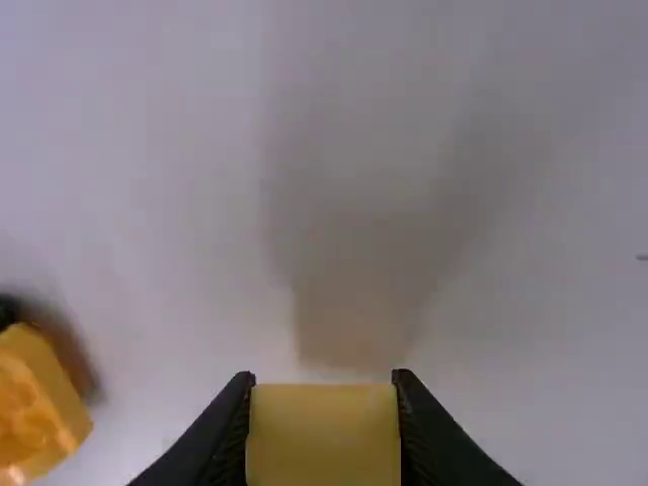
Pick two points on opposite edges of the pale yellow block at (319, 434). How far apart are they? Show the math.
Actual size ~ 3.2 cm
Endpoints: (249, 434), (398, 434)
Size in the image = 398 - 249 = 149 px
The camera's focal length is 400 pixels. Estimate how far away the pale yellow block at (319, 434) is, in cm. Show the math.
Distance from the camera = focal length * actual size / size in the image = 400 * 3.2 / 149 = 8.6 cm
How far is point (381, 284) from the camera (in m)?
0.102
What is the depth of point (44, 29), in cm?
7.8
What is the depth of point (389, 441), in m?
0.084
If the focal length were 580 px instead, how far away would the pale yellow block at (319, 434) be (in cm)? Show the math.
Distance from the camera = focal length * actual size / size in the image = 580 * 3.2 / 149 = 12.5 cm
